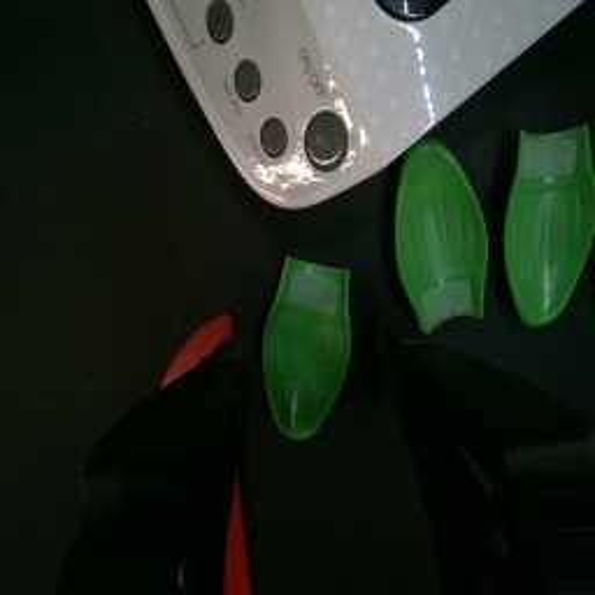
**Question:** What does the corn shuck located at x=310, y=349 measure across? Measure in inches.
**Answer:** About 1.3 inches

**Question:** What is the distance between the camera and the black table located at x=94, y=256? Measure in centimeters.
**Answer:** About 14.0 centimeters

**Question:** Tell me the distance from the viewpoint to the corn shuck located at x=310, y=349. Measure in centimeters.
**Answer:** About 13.5 centimeters

